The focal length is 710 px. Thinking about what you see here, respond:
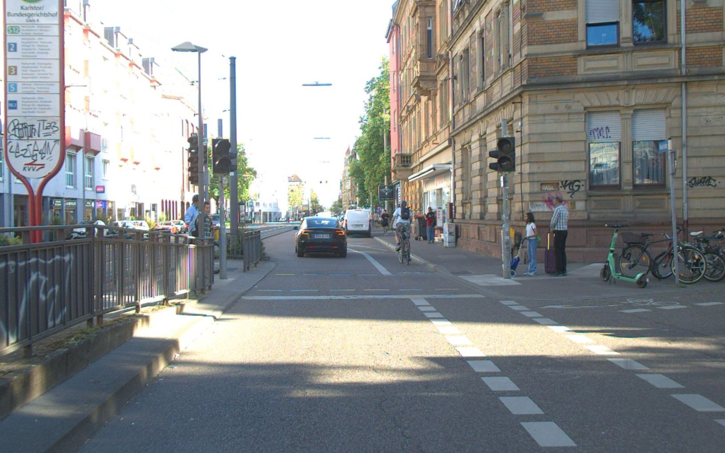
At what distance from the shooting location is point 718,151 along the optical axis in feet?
61.8

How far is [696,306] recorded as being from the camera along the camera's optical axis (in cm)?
1090

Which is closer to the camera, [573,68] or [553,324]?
[553,324]

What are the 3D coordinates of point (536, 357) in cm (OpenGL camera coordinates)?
(178, -128, -738)

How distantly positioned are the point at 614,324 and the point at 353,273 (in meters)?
9.38

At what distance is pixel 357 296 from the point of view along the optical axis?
12792 millimetres

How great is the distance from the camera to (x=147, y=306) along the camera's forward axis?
30.5 feet

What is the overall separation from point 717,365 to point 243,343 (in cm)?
493

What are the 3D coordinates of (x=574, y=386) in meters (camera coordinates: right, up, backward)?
(1.82, -1.31, -6.17)

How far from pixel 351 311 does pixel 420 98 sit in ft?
111

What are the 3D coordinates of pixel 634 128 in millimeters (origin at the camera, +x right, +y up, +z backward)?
(7465, 2575, -19590)

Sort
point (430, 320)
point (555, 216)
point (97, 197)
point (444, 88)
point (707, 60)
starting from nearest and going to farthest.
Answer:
point (430, 320), point (555, 216), point (707, 60), point (444, 88), point (97, 197)

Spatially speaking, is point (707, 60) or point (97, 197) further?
point (97, 197)

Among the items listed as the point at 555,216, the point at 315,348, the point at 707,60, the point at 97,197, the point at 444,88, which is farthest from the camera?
the point at 97,197

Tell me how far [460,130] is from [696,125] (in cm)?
1182

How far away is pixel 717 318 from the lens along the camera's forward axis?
975cm

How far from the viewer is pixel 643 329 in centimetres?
878

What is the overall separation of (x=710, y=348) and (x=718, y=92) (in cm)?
1319

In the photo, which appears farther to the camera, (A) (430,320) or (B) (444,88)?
(B) (444,88)

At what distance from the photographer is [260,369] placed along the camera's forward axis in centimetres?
698

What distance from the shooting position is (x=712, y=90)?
18.8 metres

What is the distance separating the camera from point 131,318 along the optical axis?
775 centimetres

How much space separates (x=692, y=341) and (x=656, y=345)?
0.59m
